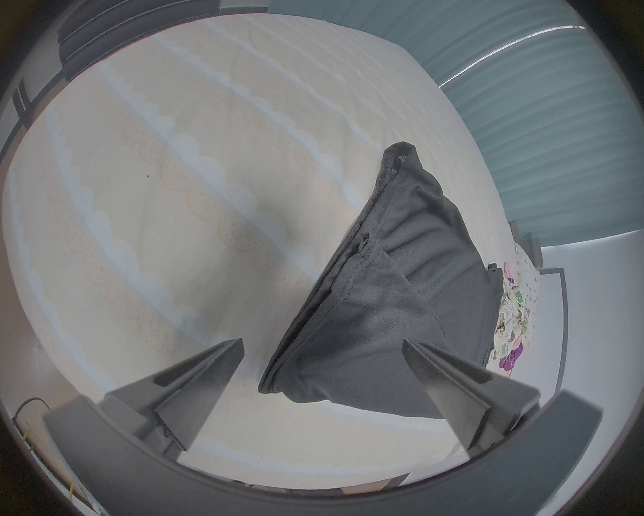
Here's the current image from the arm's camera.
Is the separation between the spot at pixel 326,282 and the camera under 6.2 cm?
No
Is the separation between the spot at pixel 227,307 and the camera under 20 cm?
Yes
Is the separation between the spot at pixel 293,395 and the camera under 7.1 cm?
No
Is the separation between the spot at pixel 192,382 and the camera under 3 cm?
No
